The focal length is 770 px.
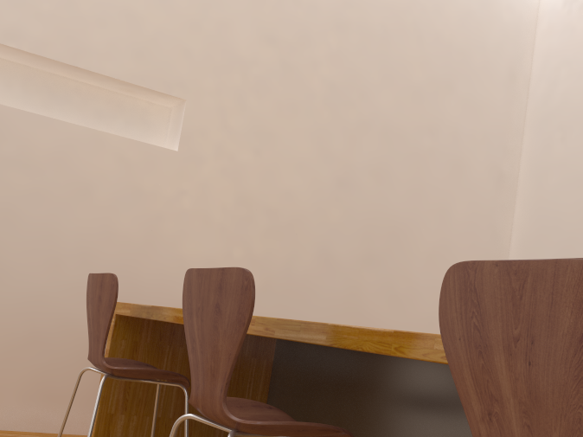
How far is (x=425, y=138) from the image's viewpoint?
4524 mm

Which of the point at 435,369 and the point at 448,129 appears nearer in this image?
the point at 435,369

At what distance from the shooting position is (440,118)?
459cm

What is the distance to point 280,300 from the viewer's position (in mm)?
4016

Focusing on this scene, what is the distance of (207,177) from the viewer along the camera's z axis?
3.87 meters

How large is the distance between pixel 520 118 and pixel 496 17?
25.6 inches

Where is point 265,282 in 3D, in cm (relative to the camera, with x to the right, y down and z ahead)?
(-13, 33, 398)

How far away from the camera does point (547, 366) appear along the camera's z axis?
785mm

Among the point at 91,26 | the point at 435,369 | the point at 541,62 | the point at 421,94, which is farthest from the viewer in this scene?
the point at 541,62

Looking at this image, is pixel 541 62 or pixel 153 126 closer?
pixel 153 126

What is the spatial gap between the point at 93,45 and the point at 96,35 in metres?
0.05

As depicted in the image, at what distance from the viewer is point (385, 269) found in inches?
171

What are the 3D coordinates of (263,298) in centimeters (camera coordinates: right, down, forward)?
(-14, 42, 397)

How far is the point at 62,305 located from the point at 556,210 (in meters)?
2.83

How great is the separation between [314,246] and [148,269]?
3.00ft

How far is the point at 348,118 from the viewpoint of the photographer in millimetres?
4281

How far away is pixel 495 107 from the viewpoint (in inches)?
189

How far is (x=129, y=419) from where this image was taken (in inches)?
122

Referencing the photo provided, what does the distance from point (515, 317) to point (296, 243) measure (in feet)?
10.7

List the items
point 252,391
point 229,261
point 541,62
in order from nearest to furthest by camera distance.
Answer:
point 252,391 < point 229,261 < point 541,62

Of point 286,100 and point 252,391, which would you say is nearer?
point 252,391

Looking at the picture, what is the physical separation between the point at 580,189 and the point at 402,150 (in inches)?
41.9

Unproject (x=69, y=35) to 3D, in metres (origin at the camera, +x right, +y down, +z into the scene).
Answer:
(-1.00, -0.83, 3.61)
